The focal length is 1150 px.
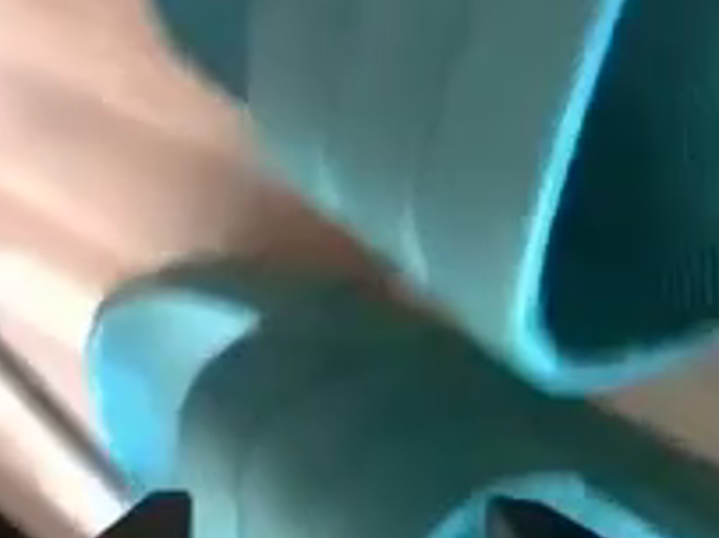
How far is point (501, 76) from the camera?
145 mm

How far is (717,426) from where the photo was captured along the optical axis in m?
0.221

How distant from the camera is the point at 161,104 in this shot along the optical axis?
0.291 m

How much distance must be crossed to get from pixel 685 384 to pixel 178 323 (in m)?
0.115

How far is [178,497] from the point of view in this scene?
4.04 inches

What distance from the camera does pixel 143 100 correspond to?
0.294 meters

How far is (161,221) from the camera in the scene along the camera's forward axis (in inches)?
12.03

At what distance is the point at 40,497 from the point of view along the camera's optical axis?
397mm

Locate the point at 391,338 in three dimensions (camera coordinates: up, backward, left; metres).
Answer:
(-0.014, -0.221, -0.006)

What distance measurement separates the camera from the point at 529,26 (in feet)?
0.461

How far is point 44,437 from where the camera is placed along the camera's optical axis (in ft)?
1.252

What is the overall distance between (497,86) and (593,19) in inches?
0.65

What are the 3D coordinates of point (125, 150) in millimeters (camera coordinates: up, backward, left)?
(31, -305, 63)

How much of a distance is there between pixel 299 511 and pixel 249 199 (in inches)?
4.39

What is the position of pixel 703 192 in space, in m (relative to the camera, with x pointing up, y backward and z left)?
(0.011, -0.182, -0.052)

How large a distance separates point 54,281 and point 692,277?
220mm
